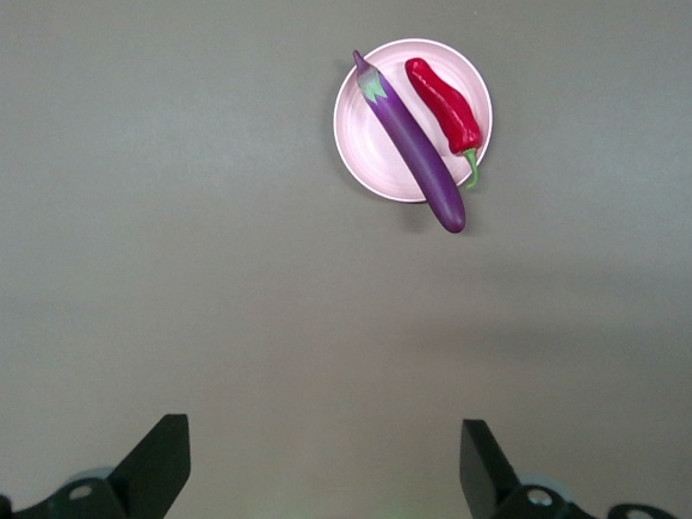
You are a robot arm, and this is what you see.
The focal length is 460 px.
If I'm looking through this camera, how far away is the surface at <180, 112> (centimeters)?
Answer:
Approximately 62.2 cm.
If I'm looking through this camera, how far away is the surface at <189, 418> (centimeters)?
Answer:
Approximately 67.7 cm.
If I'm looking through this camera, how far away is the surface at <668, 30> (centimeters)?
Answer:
Approximately 57.2 cm.
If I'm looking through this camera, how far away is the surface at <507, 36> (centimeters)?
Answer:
Approximately 58.6 cm.
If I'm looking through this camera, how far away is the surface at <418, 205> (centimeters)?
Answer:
Approximately 62.0 cm.
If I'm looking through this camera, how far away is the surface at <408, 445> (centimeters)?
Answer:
Approximately 66.2 cm.
